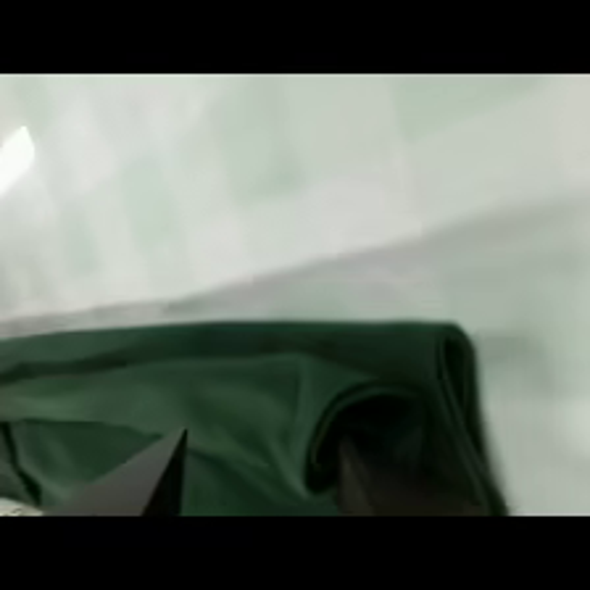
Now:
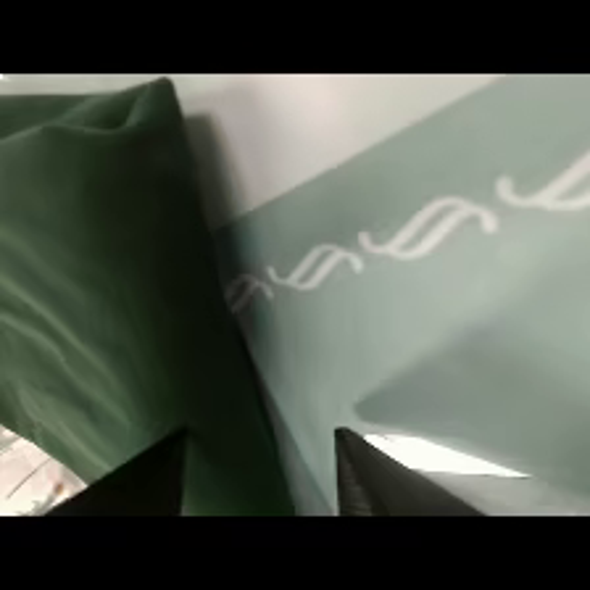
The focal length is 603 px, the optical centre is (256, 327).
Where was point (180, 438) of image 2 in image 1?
on the gripper
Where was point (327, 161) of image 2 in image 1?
out of view
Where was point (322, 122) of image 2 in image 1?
out of view
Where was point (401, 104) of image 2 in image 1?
out of view
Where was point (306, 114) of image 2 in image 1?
out of view
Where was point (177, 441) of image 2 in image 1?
on the gripper
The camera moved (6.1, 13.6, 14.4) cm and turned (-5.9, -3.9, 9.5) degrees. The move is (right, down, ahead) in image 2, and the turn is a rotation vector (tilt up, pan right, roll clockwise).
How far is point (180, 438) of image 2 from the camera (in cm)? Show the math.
Same point in image 1: it moves with the camera, so can't triangulate
Depth ≈ 18.2 cm
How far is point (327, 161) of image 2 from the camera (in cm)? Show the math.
Same point in image 1: out of view, so can't triangulate
Depth ≈ 14.0 cm
